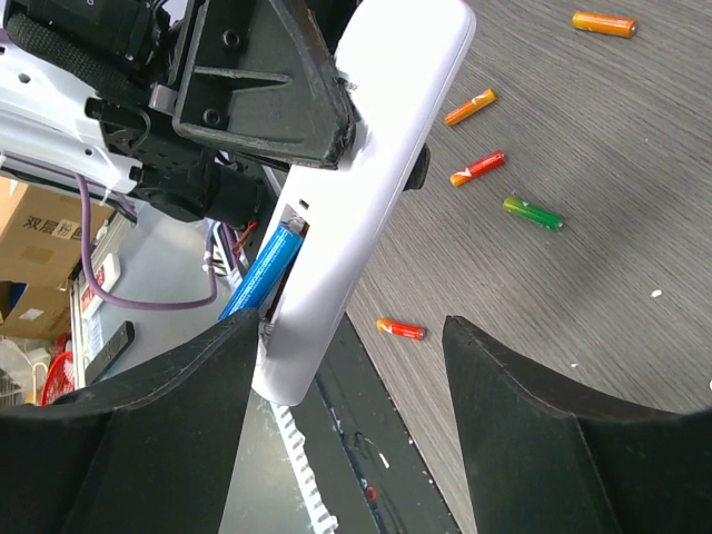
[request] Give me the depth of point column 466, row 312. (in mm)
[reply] About 321 mm
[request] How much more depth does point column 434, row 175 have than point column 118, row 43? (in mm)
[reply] About 154 mm
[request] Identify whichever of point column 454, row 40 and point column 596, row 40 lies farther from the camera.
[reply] Point column 596, row 40
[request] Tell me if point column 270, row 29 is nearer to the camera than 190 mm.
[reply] Yep
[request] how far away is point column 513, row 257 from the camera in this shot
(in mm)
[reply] About 306 mm
